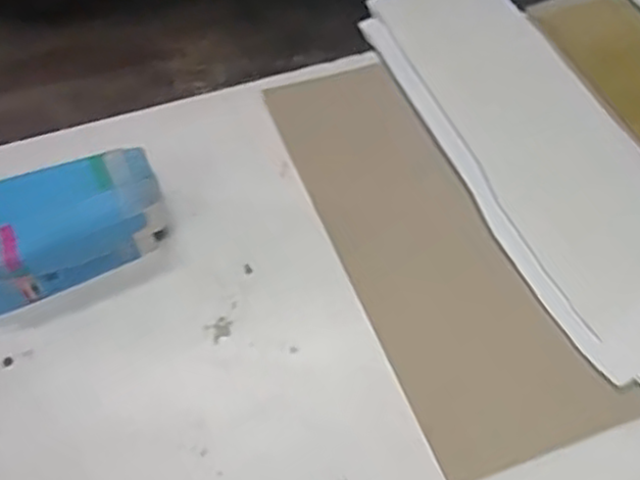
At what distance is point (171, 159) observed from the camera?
700mm

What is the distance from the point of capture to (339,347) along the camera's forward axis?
58.2cm

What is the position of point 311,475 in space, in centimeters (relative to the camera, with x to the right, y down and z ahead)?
(-0.6, 16.8, 52.7)

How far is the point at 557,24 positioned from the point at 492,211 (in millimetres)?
261

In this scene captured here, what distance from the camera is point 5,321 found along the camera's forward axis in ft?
1.983

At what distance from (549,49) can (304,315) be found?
342 mm

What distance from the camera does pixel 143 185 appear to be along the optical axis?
1.953 ft

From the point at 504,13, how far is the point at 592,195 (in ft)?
0.654

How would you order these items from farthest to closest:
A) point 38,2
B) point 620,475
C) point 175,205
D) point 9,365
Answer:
point 38,2, point 175,205, point 9,365, point 620,475

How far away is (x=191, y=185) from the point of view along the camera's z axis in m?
0.680

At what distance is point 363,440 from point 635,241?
0.941ft

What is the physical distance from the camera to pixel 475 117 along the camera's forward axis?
0.718 m

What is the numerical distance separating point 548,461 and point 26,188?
46.3cm

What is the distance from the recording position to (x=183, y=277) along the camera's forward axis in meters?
0.624

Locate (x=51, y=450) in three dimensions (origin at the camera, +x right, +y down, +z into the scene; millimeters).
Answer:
(-199, 156, 538)

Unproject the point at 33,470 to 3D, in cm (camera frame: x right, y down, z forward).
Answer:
(-20.9, 16.8, 52.9)

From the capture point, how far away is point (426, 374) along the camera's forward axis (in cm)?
56.9

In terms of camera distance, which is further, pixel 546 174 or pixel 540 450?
pixel 546 174

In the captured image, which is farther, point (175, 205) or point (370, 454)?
point (175, 205)

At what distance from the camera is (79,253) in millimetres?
590

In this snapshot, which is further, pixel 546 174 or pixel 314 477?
pixel 546 174

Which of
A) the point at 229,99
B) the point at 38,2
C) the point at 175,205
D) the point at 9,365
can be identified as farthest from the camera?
the point at 38,2

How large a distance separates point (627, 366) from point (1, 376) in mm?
483
